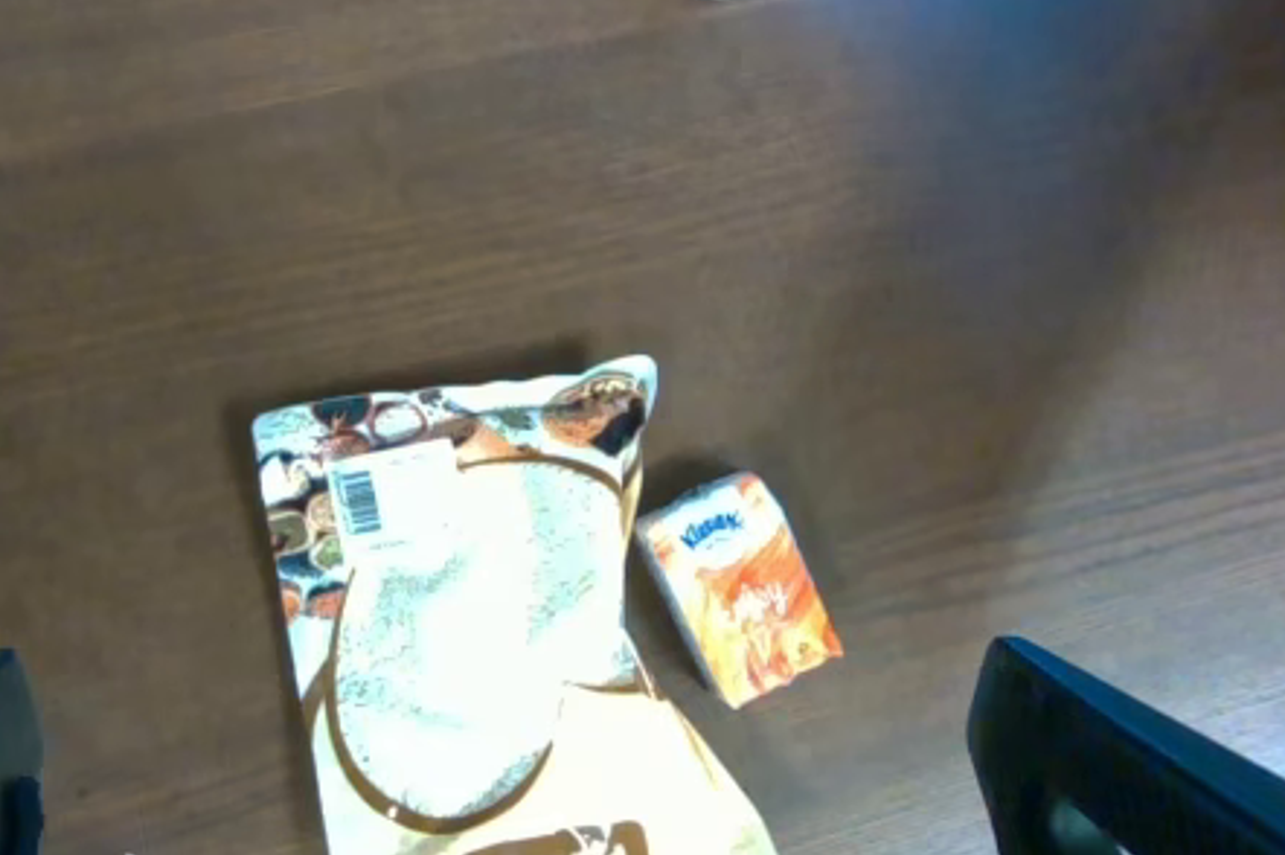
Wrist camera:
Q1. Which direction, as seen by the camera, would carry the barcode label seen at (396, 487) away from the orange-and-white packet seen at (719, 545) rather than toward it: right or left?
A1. Left

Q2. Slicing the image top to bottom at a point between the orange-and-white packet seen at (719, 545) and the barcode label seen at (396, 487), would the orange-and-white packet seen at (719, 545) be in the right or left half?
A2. Right

